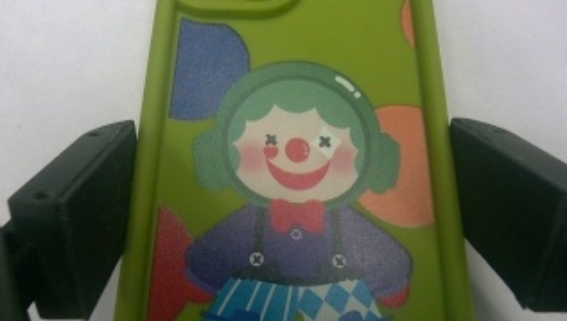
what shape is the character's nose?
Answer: The nose is round.
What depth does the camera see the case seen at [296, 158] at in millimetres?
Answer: 84 mm
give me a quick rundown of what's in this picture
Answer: A green phone case with a cartoon clown printed on it lies on a white surface between two black gripper fingers.
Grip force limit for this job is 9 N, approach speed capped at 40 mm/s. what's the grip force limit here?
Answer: 9 N
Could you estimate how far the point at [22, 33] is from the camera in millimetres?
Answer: 111 mm
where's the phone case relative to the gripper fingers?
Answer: The phone case is between the two black gripper fingers.
